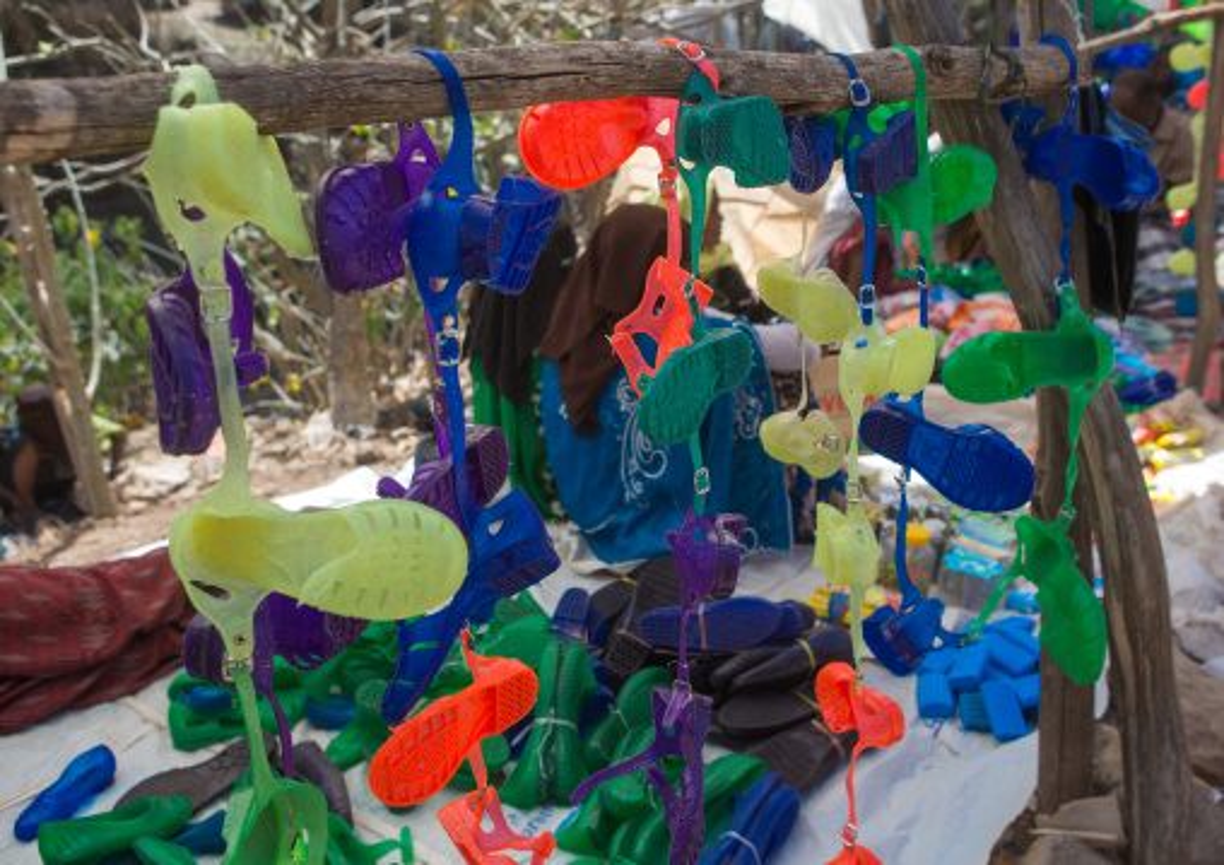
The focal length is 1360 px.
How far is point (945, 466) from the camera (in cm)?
158.5
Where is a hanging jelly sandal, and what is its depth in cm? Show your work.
Location: (326, 552)
Opposite edges: (172, 540), (466, 565)
Apparent span = sqrt((466 - 172)**2 + (565 - 540)**2) = 295 px
Actual span ~ 26.1 cm
Distance = focal length * actual span / apparent span = 1360 * 26.1 / 295 = 120.3 cm
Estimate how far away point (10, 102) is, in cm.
116.4
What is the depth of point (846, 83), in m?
1.639
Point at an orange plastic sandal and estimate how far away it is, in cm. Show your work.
Location: (451, 731)
Opposite edges: (377, 796), (526, 666)
Apparent span = sqrt((526 - 377)**2 + (796 - 666)**2) = 198 px
Actual span ~ 21.2 cm
Distance = focal length * actual span / apparent span = 1360 * 21.2 / 198 = 145.6 cm
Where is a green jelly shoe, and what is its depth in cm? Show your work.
Location: (1032, 360)
Opposite edges: (943, 379), (1109, 340)
Apparent span = sqrt((1109 - 943)**2 + (379 - 340)**2) = 171 px
Actual span ~ 21.0 cm
Distance = focal length * actual span / apparent span = 1360 * 21.0 / 171 = 167.0 cm
